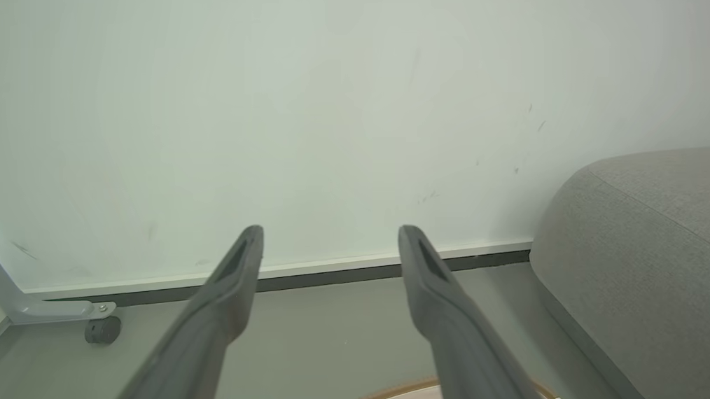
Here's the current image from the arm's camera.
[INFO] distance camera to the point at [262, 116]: 23 inches
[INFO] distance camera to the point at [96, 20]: 19 inches
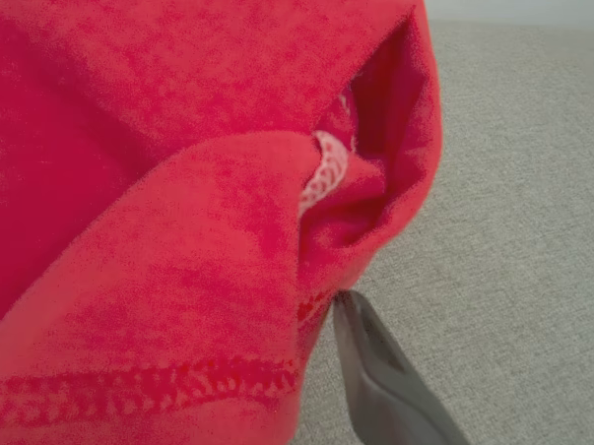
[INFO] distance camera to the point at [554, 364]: 6 inches
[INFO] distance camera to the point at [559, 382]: 5 inches
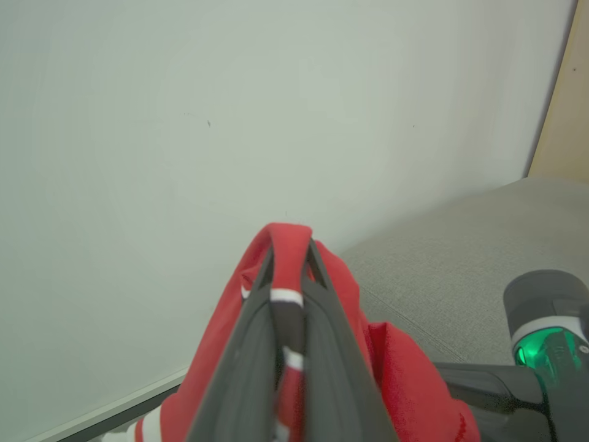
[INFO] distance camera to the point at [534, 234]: 27 inches
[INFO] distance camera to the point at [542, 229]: 28 inches
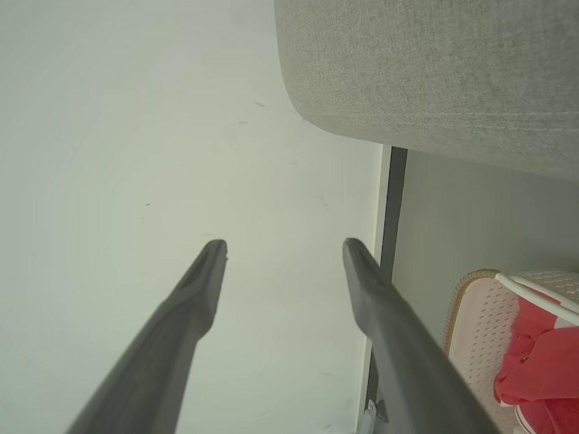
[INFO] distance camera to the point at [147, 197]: 24 inches
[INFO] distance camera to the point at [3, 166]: 21 inches
